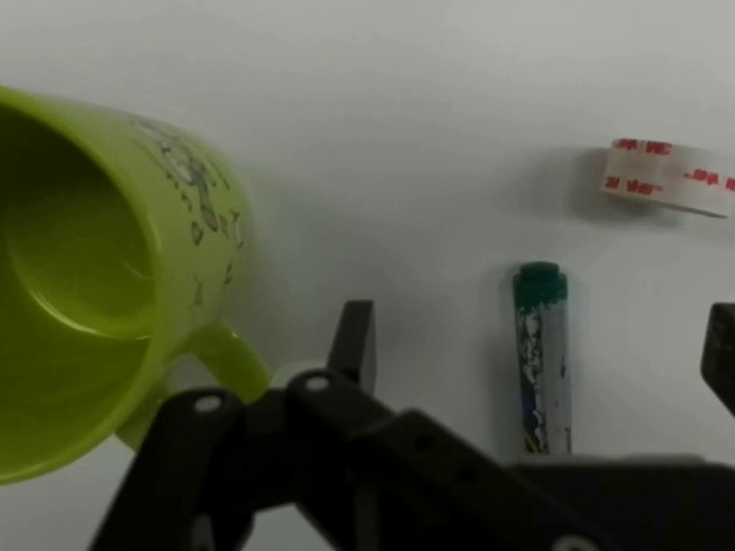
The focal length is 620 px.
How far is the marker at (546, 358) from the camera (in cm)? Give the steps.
Real size ≈ 1.9 cm
Opposite edges: (516, 359), (567, 358)
Size in pixels = √((567 − 516)² + (359 − 358)²) = 51 px
Distance from the camera = focal length × real size / size in pixels = 620 × 1.9 / 51 = 23.1 cm
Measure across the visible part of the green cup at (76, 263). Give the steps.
Real size ≈ 7.7 cm
Opposite edges: (76, 102), (76, 458)
Size in pixels = 458 − 102 = 356 px
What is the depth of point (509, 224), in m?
0.232
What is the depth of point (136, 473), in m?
0.092
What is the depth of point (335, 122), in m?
0.221
